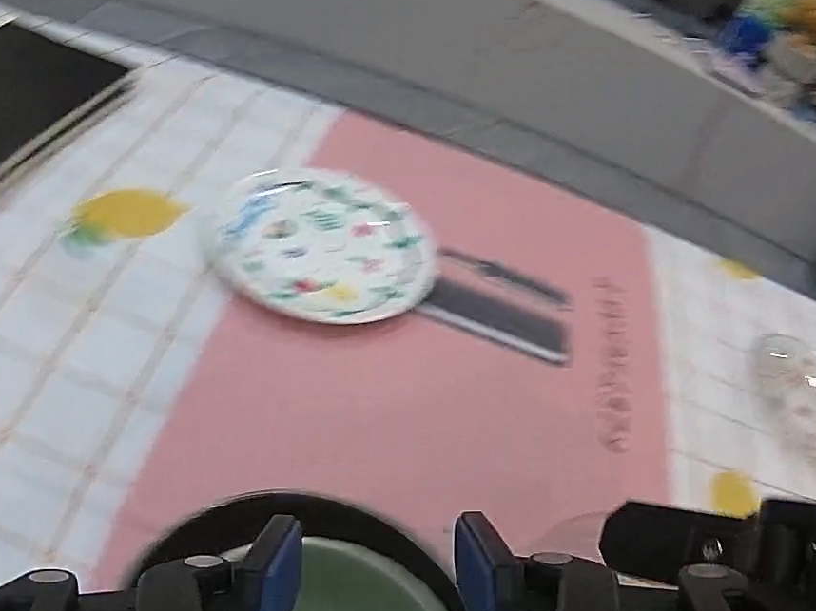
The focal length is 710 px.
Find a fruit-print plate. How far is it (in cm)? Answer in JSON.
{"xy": [316, 243], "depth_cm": 44.8}
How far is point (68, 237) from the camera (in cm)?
39.9
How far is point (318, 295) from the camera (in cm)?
41.8
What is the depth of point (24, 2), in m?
1.348
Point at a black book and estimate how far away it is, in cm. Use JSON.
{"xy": [9, 93], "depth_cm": 43.5}
